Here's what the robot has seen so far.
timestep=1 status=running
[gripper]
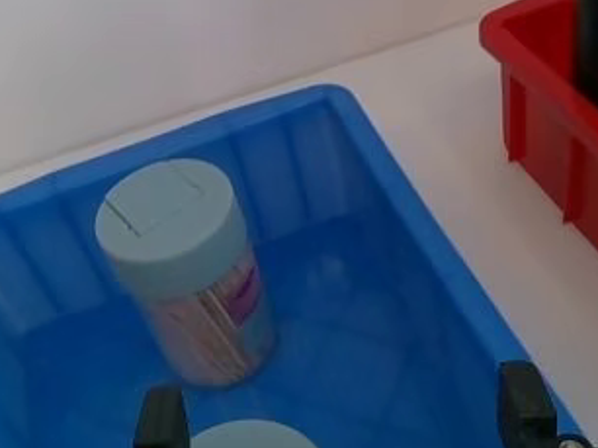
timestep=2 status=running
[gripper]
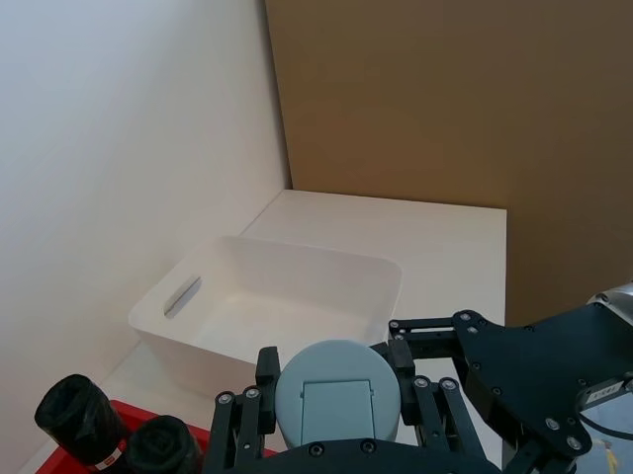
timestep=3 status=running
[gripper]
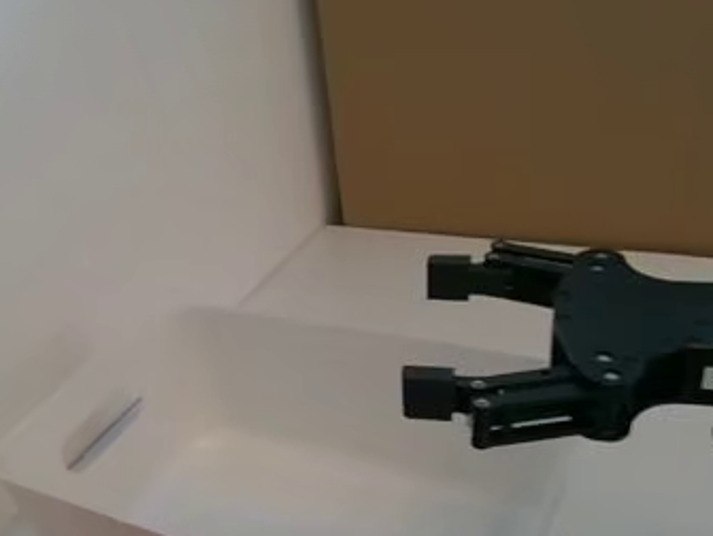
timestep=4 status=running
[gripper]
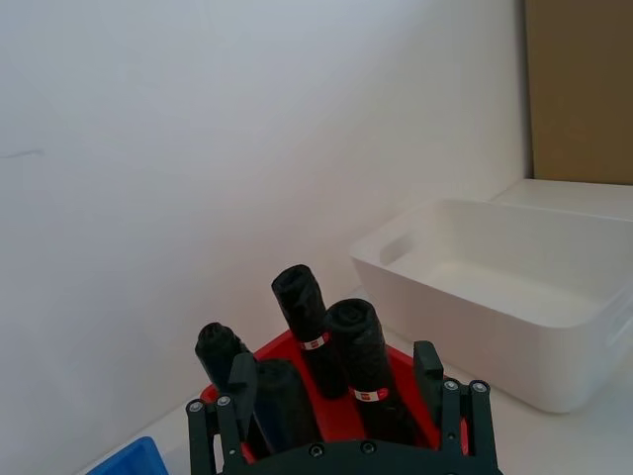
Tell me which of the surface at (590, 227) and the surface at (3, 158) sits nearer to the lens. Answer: The surface at (3, 158).
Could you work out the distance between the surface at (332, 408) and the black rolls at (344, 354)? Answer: Around 15.4 centimeters.
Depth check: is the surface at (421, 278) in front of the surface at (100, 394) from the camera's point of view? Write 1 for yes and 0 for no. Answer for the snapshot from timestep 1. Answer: 1
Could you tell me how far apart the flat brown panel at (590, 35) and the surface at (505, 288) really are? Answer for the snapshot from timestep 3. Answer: Around 47.9 centimeters.
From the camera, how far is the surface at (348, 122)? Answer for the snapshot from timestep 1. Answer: Around 30.0 centimeters.
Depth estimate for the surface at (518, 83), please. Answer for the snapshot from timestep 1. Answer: Around 32.9 centimeters.
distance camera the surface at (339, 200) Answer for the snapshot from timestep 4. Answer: Around 60.0 centimeters.
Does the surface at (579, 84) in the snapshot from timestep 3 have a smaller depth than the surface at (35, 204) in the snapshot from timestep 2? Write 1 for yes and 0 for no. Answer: 0
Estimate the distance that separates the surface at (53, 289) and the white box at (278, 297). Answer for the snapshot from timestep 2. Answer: Around 28.8 centimeters.
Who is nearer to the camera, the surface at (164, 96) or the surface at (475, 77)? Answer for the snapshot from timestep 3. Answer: The surface at (164, 96).
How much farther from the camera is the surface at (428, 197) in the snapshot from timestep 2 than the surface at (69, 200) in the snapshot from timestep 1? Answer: 54.2 centimeters.
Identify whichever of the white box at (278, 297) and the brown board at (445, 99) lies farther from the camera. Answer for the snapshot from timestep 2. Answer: The brown board.
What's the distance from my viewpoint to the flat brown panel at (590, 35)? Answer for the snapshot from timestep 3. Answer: Around 76.8 centimeters.
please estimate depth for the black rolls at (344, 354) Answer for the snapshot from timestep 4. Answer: Around 30.0 centimeters.
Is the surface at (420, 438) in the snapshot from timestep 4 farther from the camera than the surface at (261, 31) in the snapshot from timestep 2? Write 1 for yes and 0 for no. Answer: 0
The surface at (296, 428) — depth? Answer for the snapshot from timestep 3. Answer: Around 57.8 centimeters.
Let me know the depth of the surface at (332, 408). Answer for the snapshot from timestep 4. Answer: Around 42.0 centimeters.
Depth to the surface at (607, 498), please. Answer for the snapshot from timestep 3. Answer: Around 54.9 centimeters.
